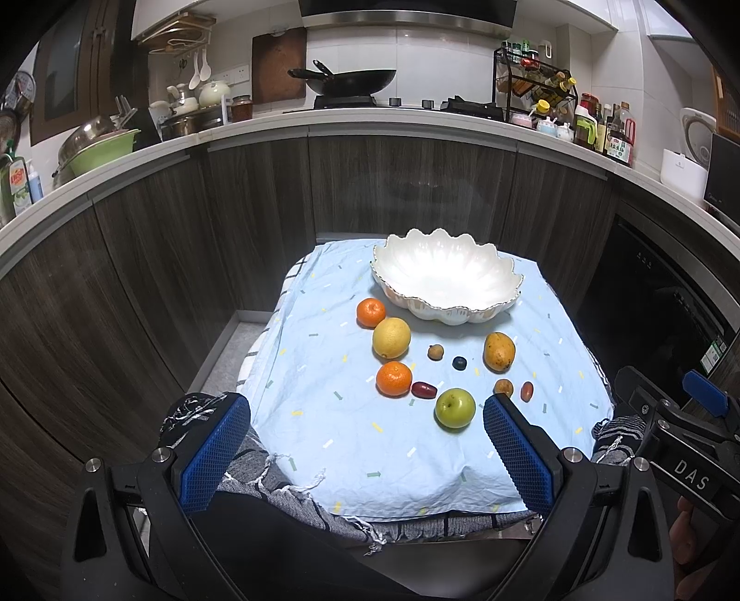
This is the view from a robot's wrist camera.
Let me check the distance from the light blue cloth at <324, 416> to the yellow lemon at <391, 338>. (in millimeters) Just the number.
138

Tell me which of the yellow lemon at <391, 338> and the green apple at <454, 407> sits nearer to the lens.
green apple

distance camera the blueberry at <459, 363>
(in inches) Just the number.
15.4

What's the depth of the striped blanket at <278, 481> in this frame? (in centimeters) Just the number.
23.2

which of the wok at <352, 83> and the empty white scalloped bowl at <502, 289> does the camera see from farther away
wok

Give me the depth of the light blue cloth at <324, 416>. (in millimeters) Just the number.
333

